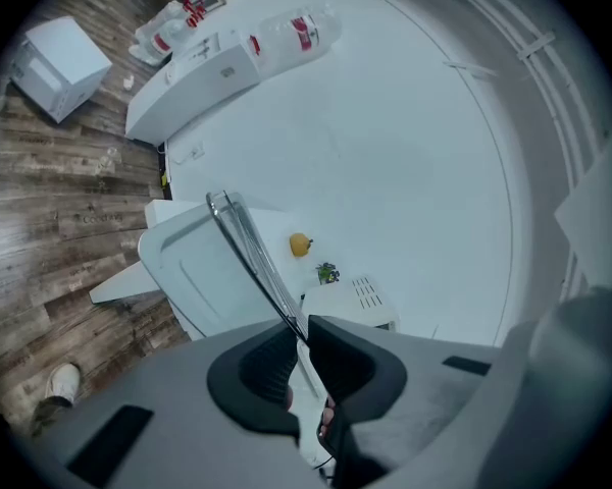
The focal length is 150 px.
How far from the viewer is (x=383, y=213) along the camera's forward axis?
66.0 cm

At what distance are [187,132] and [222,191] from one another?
0.516 metres

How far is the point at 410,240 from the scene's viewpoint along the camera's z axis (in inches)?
26.19

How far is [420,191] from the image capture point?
2.035 feet

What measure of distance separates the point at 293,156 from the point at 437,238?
81.6cm

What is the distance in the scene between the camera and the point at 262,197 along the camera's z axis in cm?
70.4

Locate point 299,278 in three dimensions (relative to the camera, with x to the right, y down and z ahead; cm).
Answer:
(-2.6, 13.5, 59.7)

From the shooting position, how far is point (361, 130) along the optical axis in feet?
1.979

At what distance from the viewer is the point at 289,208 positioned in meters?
0.700

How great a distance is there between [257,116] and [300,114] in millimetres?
224

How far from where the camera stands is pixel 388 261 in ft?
2.274

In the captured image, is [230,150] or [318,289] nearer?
[318,289]

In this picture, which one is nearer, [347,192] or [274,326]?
[274,326]

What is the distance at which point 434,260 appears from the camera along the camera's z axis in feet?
2.186

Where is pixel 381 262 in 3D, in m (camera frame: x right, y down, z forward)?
(0.364, 0.086, 0.697)

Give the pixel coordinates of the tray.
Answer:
(186,278)

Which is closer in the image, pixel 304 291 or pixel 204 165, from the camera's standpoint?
pixel 304 291

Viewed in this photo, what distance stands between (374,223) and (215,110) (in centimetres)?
108.4
